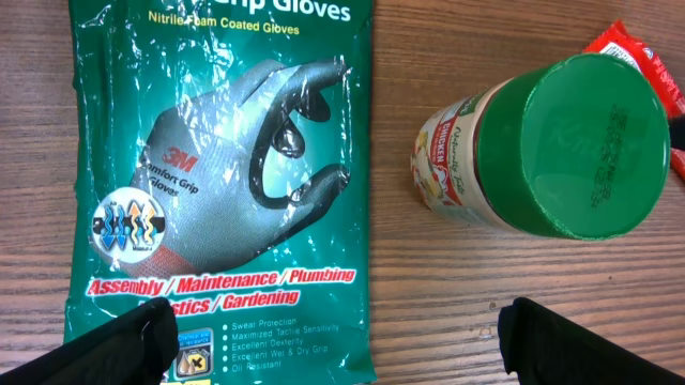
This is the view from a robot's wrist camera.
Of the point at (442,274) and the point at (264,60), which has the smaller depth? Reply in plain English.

Depth-wise, of the point at (442,274) and the point at (264,60), the nearer is the point at (264,60).

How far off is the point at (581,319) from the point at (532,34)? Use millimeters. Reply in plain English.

Between the point at (532,34) and the point at (581,319), the distance is 184 millimetres.

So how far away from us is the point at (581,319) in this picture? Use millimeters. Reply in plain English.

The camera is separated from the point at (581,319) by 223 millimetres.

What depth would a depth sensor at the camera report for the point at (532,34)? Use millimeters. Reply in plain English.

The depth of the point at (532,34) is 213 millimetres.

